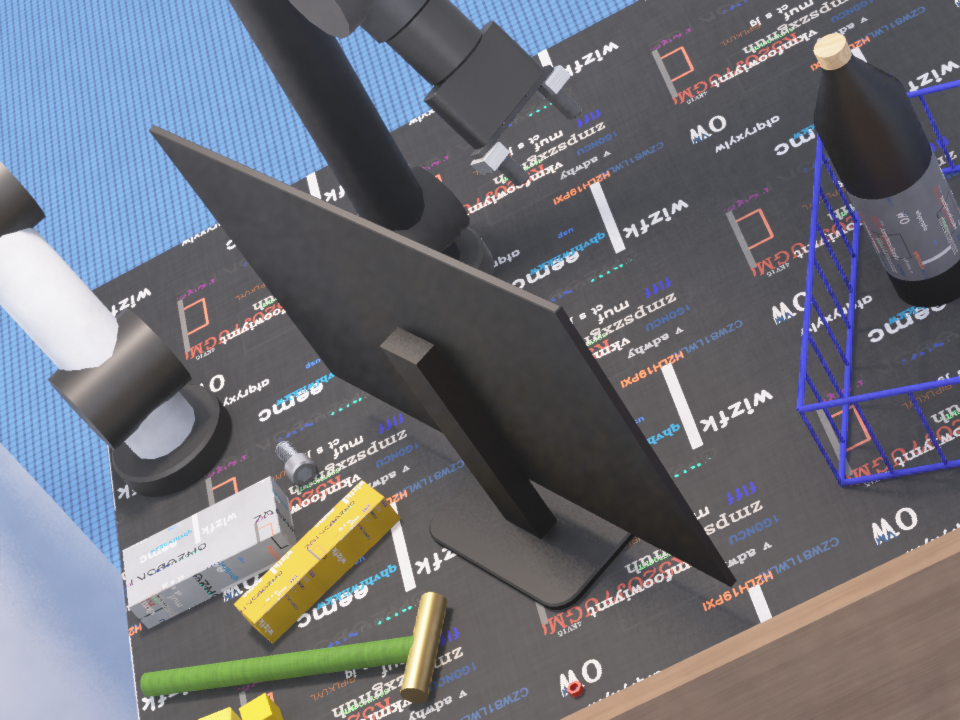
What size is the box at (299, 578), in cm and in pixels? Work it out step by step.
Actual span ≈ 18.5 cm
Edges: (252, 625), (383, 496)
Span in pixels = sqrt((383 - 252)^2 + (625 - 496)^2) = 184 px
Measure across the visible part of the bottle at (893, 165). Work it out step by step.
Actual span ≈ 8.6 cm
Edges: (845, 189), (930, 148)
Span in pixels = sqrt((930 - 845)^2 + (189 - 148)^2) = 94 px
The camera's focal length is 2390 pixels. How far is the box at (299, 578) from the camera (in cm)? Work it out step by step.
Distance from the camera = focal length * actual span / span in pixels = 2390 * 18.5 / 184 = 240.3 cm
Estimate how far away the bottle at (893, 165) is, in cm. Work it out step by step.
Distance from the camera = focal length * actual span / span in pixels = 2390 * 8.6 / 94 = 218.7 cm
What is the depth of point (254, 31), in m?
2.326
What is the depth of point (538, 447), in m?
2.185
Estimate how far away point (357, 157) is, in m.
2.462
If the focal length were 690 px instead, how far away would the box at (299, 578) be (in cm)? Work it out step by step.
Distance from the camera = focal length * actual span / span in pixels = 690 * 18.5 / 184 = 69.4 cm
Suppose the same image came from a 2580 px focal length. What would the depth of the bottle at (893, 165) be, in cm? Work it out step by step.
Distance from the camera = focal length * actual span / span in pixels = 2580 * 8.6 / 94 = 236.0 cm
